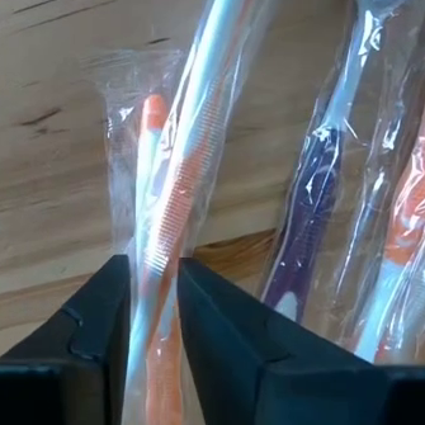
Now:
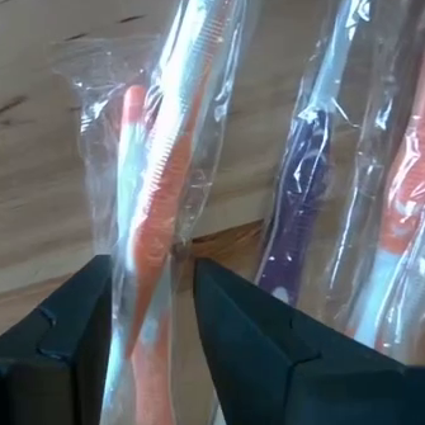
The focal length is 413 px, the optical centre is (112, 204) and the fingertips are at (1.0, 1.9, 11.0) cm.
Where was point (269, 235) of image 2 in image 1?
[281, 243]
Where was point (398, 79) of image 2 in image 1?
[406, 102]
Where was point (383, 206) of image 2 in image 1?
[389, 219]
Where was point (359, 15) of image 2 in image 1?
[371, 45]
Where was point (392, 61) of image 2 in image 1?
[400, 86]
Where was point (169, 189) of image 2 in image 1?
[187, 196]
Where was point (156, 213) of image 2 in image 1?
[175, 217]
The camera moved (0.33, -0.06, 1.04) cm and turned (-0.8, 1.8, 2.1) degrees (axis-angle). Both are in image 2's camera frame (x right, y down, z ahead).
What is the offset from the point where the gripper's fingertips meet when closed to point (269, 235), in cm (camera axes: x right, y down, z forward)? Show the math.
Same point in image 1: (281, 243)
Lens distortion: small
With the camera's turn undone = (281, 243) rotated by (0.8, -1.8, -2.1) degrees = (267, 231)
Parallax in y = 231 − 235 = -4 px, too small to triangulate
Estimated depth ≈ 11.1 cm
Right of the camera = (x − centre x) × depth ÷ focal length = (269 − 112) × 11.1 ÷ 413 = 4.2 cm
Down from the camera = (y − centre y) × depth ÷ focal length = (235 − 204) × 11.1 ÷ 413 = 0.8 cm
Offset = (right, down, depth) − fingertips = (4.2, 0.8, 11.1) − (1.0, 1.9, 11.0) = (3.2, -1.1, 0.1) cm
Between the fingers? maybe
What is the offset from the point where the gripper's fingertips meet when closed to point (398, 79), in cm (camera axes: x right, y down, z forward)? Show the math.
Same point in image 1: (406, 102)
Lens distortion: small
With the camera's turn undone = (406, 102) rotated by (0.8, -1.8, -2.1) degrees = (384, 88)
Parallax in x = 384 − 398 = -14 px
Pixels from centre = 384 − 112 = 272 px
Depth = (focal length × move right − pixels from centre × move ahead) ÷ parallax = (413 × 0.33 − 272 × 1.04) ÷ (-14) = (136.29 − 282.88) ÷ (-14) = -146.59 ÷ (-14) = 10.5 cm
Right of the camera = (x − centre x) × depth ÷ focal length = (398 − 112) × 10.5 ÷ 413 = 7.3 cm
Down from the camera = (y − centre y) × depth ÷ focal length = (79 − 204) × 10.5 ÷ 413 = -3.2 cm
Offset = (right, down, depth) − fingertips = (7.3, -3.2, 10.5) − (1.0, 1.9, 11.0) = (6.3, -5.1, -0.5) cm
Between the fingers? no
